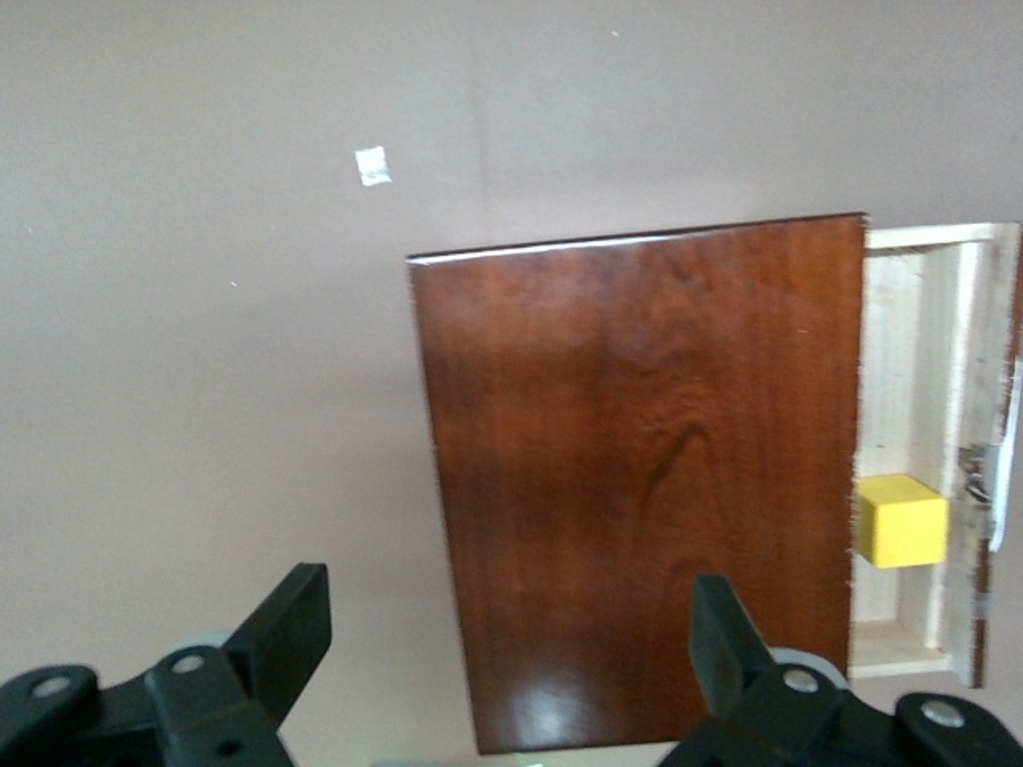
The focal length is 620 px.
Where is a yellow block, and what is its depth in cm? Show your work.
Pixel: (903, 518)
Endpoints: (903, 475), (903, 566)
Apparent size = 566 - 475 = 91 px
Physical size ≈ 6.6 cm
Distance = focal length * physical size / apparent size = 620 * 6.6 / 91 = 45.0 cm
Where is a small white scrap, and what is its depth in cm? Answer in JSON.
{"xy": [371, 160], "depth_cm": 52.6}
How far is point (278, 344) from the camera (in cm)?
56.7
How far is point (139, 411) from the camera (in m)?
0.584
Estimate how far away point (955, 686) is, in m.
0.650
